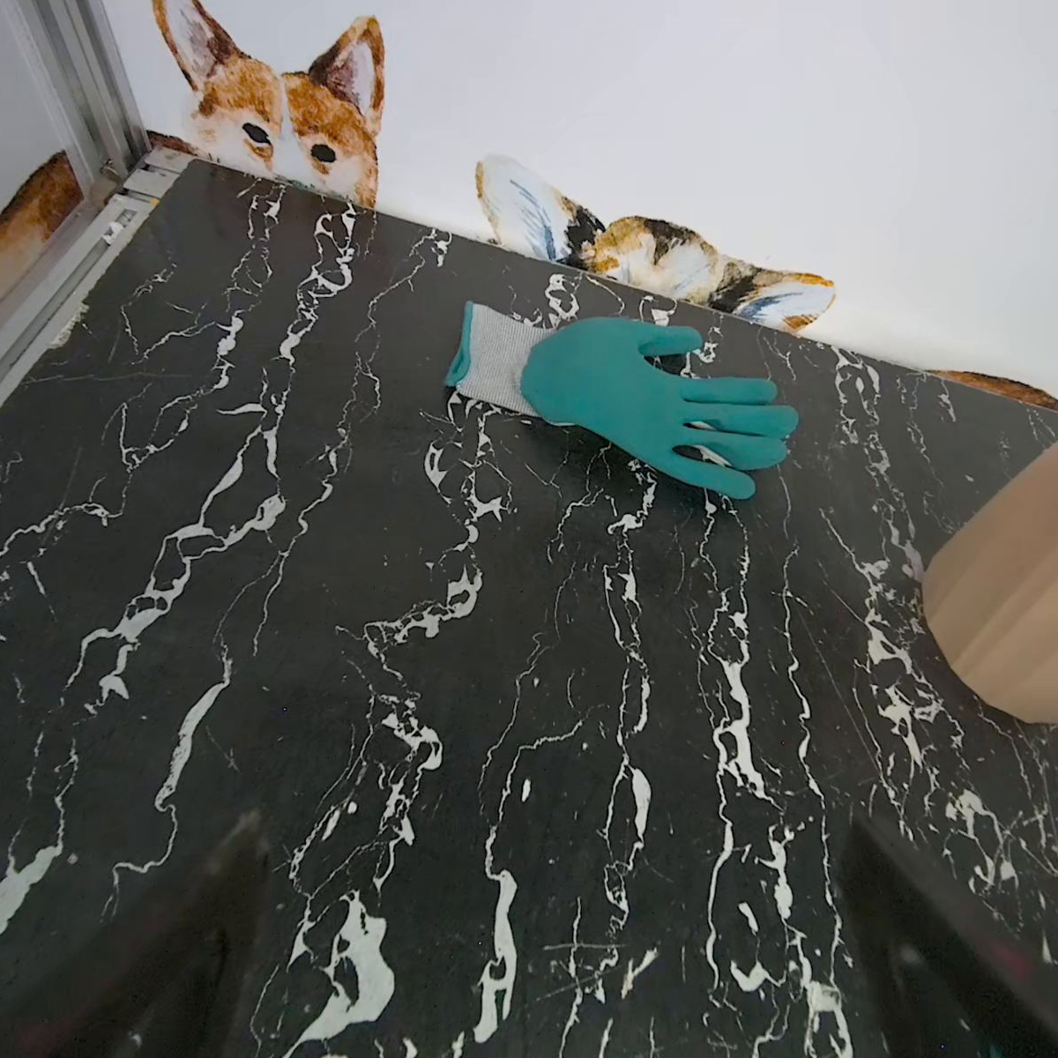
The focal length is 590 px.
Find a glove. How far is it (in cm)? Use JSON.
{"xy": [577, 376], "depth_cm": 36.4}
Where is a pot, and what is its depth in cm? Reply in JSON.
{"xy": [1053, 626], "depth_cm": 27.9}
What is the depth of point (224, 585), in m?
0.279
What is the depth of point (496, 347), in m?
0.382
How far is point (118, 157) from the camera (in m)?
0.426
